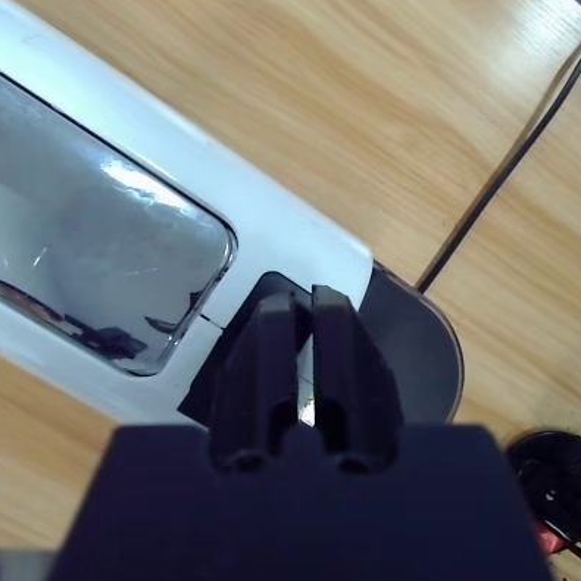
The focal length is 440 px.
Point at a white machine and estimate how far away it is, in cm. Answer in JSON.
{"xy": [21, 191], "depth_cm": 11.3}
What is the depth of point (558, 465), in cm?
37.1
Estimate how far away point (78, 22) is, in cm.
31.0
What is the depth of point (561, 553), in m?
0.39
